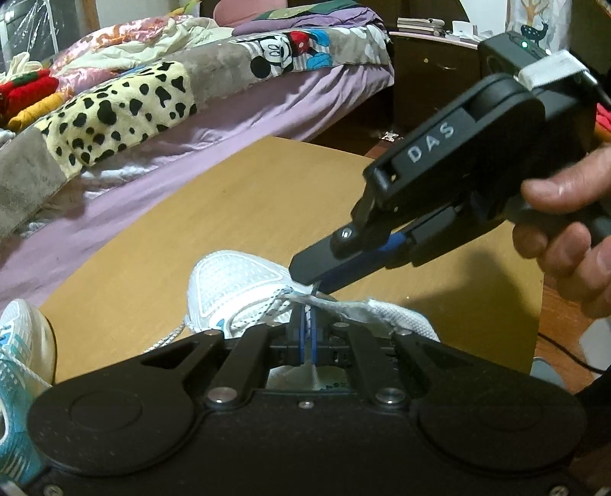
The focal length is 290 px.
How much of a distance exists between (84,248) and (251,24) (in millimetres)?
1245

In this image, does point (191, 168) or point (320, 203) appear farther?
point (191, 168)

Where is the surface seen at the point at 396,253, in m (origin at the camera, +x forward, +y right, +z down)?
(0.159, 0.052, 0.004)

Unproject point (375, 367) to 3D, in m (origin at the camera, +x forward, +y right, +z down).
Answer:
(0.072, 0.019, 0.034)

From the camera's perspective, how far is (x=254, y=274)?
188 mm

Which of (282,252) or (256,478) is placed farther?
(282,252)

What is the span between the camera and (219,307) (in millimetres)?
172

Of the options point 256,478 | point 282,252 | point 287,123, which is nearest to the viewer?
point 256,478

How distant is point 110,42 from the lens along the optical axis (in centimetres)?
86.6

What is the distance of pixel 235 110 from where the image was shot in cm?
56.3

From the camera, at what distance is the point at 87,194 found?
0.351 m

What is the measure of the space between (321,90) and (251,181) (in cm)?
50.0

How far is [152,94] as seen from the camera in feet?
1.290

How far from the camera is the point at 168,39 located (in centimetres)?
95.1

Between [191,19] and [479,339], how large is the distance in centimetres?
170.9

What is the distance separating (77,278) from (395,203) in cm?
39.7

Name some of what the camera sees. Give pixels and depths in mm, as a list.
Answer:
- dark cabinet (431,76): 890 mm
- shoelace (267,306): 162 mm
- round wooden table (267,190): 382 mm
- patchwork quilt (126,103): 362 mm
- purple sheet (171,152): 471 mm

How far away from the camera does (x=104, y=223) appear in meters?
0.372
